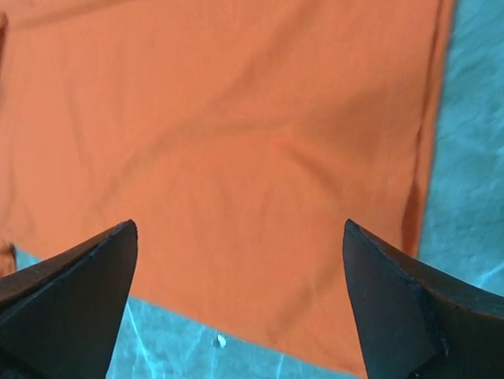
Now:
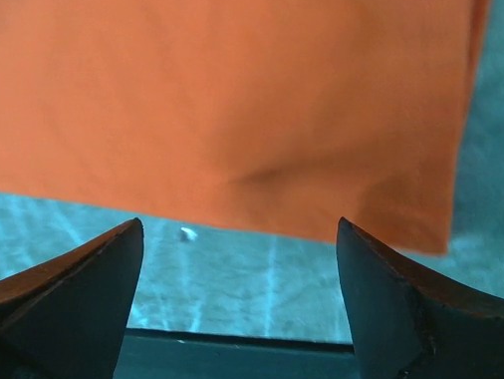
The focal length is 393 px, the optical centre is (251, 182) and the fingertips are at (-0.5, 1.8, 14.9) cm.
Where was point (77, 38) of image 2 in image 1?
[177, 196]
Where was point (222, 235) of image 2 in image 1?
[245, 347]
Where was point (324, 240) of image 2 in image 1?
[317, 365]
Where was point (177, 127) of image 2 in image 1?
[229, 264]
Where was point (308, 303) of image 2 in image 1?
out of view
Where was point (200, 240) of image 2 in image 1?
[228, 348]
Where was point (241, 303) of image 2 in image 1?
out of view
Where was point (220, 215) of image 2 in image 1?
[246, 331]
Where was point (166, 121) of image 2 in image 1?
[222, 258]
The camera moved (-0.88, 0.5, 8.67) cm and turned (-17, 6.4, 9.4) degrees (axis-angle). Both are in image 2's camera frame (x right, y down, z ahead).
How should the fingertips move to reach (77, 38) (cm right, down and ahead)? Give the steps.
Same point in image 1: (177, 196)
Lens distortion: small
Without the rotation = (177, 196) rotated by (17, -6.4, -9.4) degrees = (121, 93)
Shift in y = 93 - 38 = 55 px
Pixels from centre = 93 - 182 = -89 px
Depth = (focal length * move down - pixels from centre * move ahead) / shift = (393 * 0.5 - (-89) * 8.67) / 55 = (196.5 - (-771.63)) / 55 = 968.13 / 55 = 17.6 cm
Right of the camera = (x - centre x) * depth / focal length = (77 - 251) * 17.6 / 393 = -7.8 cm
Down from the camera = (y - centre y) * depth / focal length = (38 - 182) * 17.6 / 393 = -6.4 cm
Offset = (right, down, depth) - fingertips = (-7.8, -6.4, 17.6) - (-0.5, 1.8, 14.9) = (-7.3, -8.2, 2.7) cm
Between the fingers? no
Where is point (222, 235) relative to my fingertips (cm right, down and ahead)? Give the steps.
Same point in image 1: (245, 347)
Lens distortion: small, but the point shifts too little to triangulate reliably
Estimated depth ≈ 19.7 cm
Right of the camera = (x - centre x) * depth / focal length = (222 - 251) * 19.7 / 393 = -1.5 cm
Down from the camera = (y - centre y) * depth / focal length = (235 - 182) * 19.7 / 393 = 2.7 cm
Offset = (right, down, depth) - fingertips = (-1.5, 2.7, 19.7) - (-0.5, 1.8, 14.9) = (-1.0, 0.9, 4.8) cm
Between the fingers? no
